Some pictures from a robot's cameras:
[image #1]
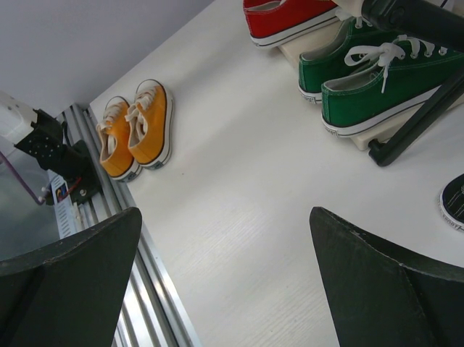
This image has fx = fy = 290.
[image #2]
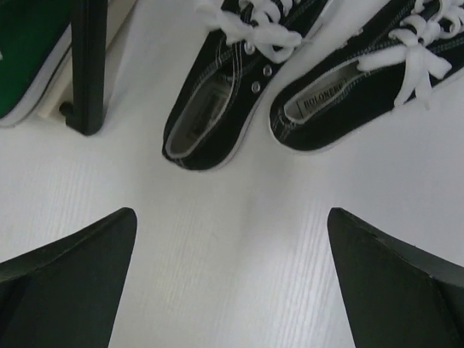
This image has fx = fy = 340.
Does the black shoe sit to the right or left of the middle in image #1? right
